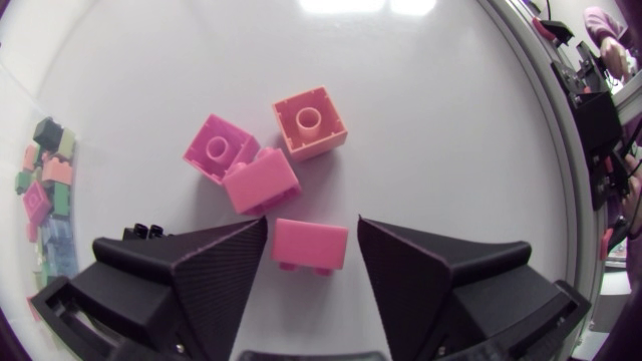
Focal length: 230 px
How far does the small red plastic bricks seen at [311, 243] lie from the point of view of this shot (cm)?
Seen from the camera, the small red plastic bricks seen at [311, 243] lies at a depth of 9.3 cm.
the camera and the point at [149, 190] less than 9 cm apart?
No.
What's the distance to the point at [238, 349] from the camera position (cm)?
Along the camera's viewing axis, the point at [238, 349] is 10.4 cm out.
